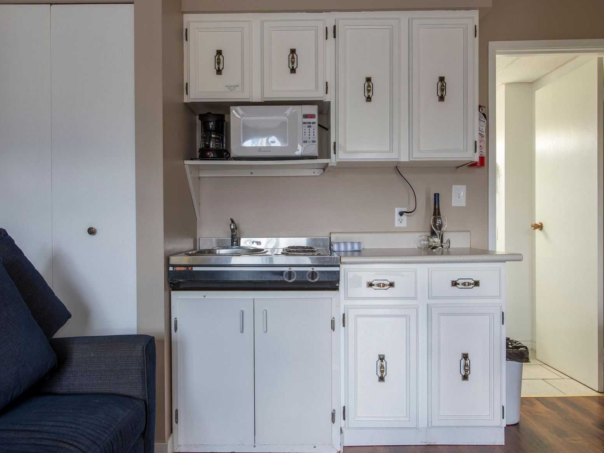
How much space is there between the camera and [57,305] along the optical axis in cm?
142

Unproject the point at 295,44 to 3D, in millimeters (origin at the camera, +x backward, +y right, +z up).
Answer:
(-2127, -32, 954)

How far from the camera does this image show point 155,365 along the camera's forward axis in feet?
4.93

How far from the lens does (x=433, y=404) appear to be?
6.23ft

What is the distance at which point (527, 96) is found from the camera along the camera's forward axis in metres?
3.57

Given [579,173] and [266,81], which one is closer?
[266,81]

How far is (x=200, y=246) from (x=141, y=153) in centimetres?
78

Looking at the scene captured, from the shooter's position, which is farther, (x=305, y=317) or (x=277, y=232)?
(x=277, y=232)

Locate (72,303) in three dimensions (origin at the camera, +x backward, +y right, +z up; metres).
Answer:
(-1.81, -1.04, -0.35)

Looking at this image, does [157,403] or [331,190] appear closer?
[157,403]

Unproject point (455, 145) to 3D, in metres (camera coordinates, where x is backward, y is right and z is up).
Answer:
(-2.15, 0.81, 0.42)

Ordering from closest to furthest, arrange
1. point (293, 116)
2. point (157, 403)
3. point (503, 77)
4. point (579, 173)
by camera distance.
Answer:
point (157, 403)
point (293, 116)
point (579, 173)
point (503, 77)

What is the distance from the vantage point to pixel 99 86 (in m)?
1.82

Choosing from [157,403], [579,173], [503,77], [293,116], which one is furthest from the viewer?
[503,77]

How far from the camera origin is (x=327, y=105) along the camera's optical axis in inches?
87.4

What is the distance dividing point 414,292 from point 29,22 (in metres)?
2.17

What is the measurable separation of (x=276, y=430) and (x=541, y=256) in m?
2.53

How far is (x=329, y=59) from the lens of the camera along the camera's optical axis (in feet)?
6.98

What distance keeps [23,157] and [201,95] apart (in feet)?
2.92

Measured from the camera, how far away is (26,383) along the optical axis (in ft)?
3.72

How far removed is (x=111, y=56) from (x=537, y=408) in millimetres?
2907

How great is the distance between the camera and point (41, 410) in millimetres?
1133

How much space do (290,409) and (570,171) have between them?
246 centimetres
